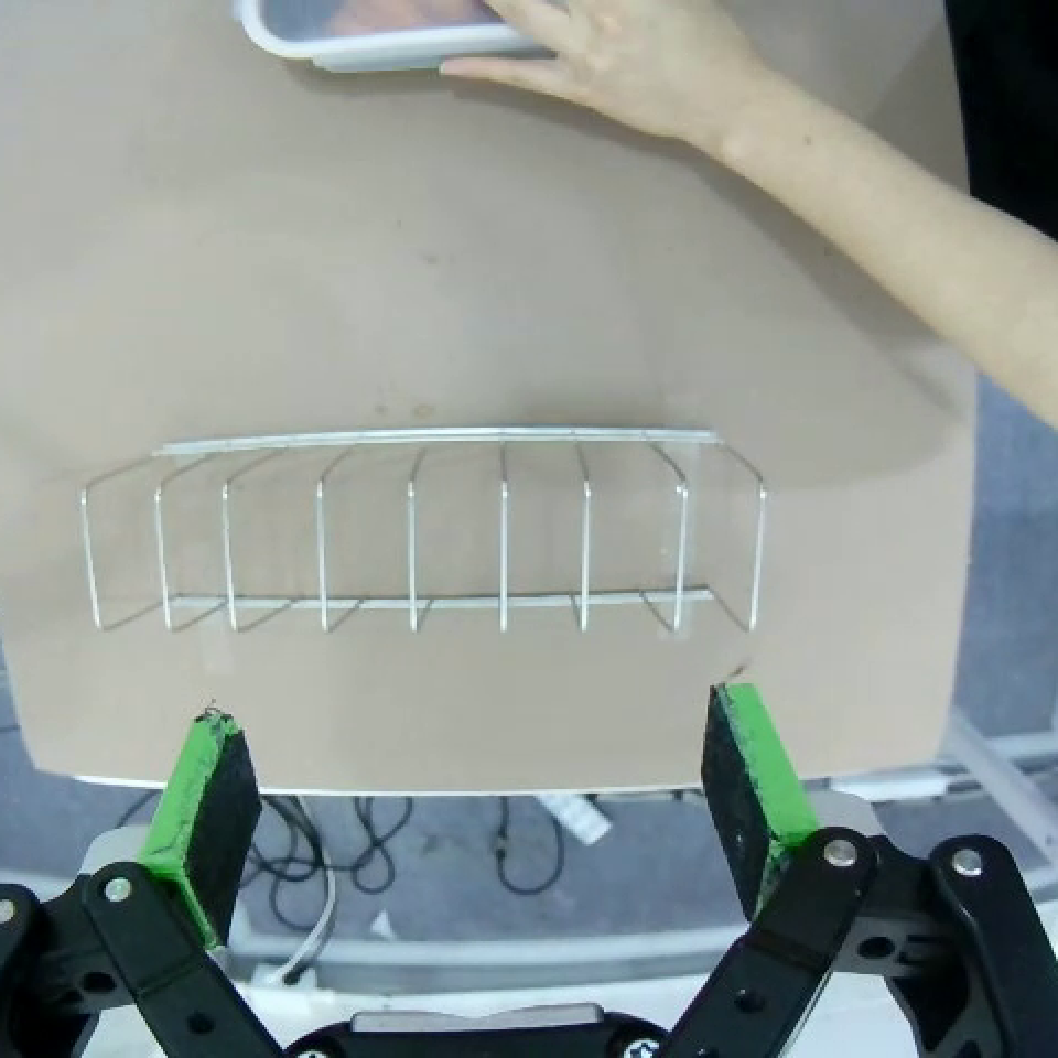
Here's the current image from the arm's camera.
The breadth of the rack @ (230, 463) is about 4.2 inches.
